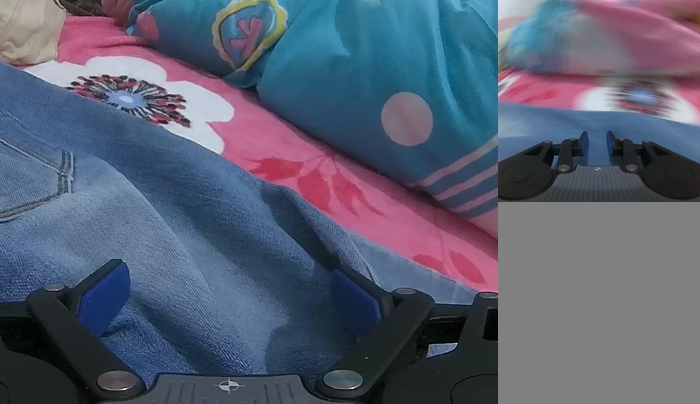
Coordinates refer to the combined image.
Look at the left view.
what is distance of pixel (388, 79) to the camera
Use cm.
Depth: 37.7 centimetres.

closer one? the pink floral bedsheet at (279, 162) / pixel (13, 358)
It's pixel (13, 358).

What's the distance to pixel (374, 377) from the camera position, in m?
The camera is 0.065 metres from pixel (374, 377).

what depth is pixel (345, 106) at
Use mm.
It's roughly 414 millimetres from the lens.

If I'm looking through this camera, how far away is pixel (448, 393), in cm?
5.7 centimetres from the camera.

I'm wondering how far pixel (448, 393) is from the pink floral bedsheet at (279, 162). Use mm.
Close to 323 millimetres.

